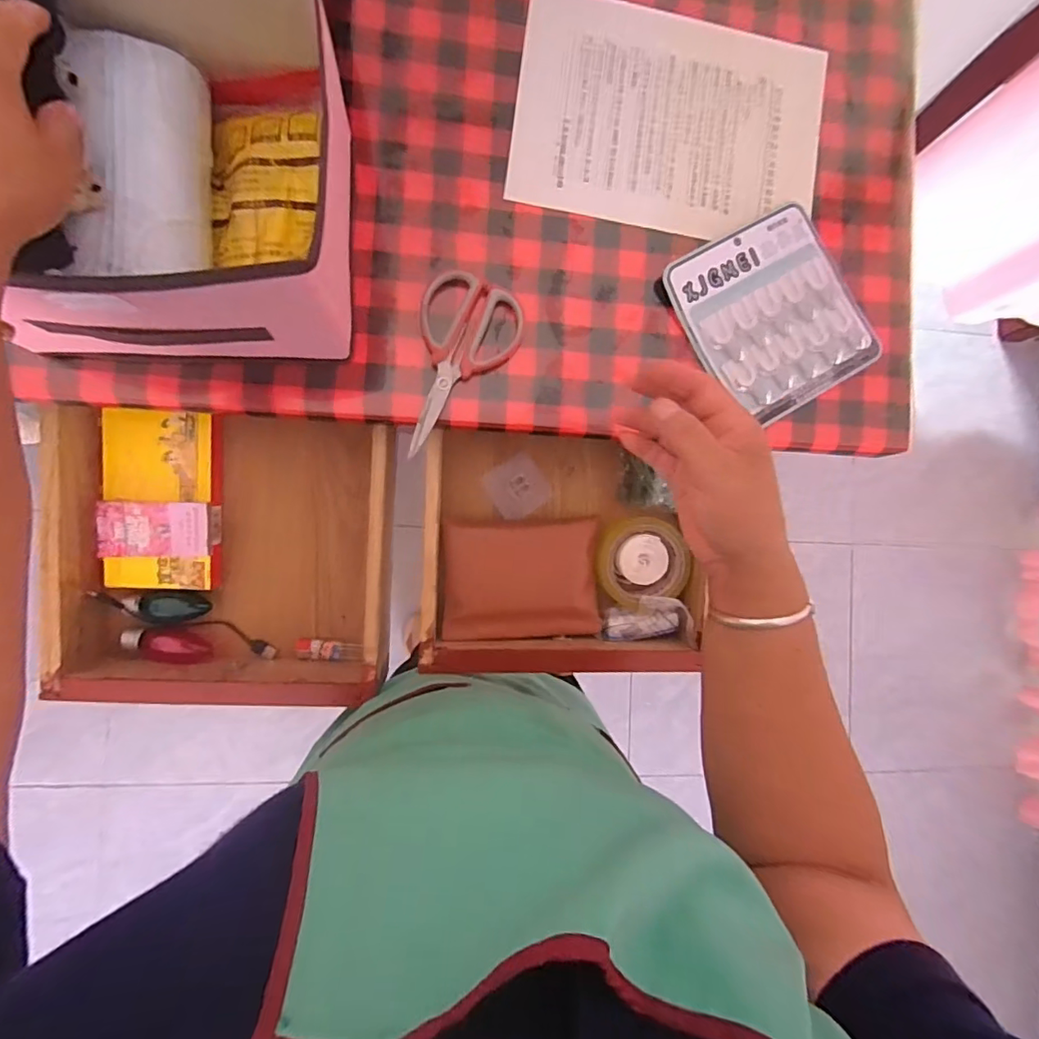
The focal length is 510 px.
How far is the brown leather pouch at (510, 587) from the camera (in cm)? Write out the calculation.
Opposite edges: (439, 579), (595, 579)
Actual size ≈ 17.0 cm
Apparent size = 595 - 439 = 156 px
Depth = focal length * actual size / apparent size = 510 * 17.0 / 156 = 55.6 cm
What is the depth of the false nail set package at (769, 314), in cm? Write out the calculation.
Opposite edges: (723, 238), (815, 399)
Actual size ≈ 17.4 cm
Apparent size = sqrt((815 - 723)^2 + (399 - 238)^2) = 185 px
Depth = focal length * actual size / apparent size = 510 * 17.4 / 185 = 48.0 cm
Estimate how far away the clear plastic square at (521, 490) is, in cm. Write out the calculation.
Opposite edges: (502, 462), (533, 515)
Actual size ≈ 6.9 cm
Apparent size = sqrt((533 - 502)^2 + (515 - 462)^2) = 61 px
Depth = focal length * actual size / apparent size = 510 * 6.9 / 61 = 57.7 cm
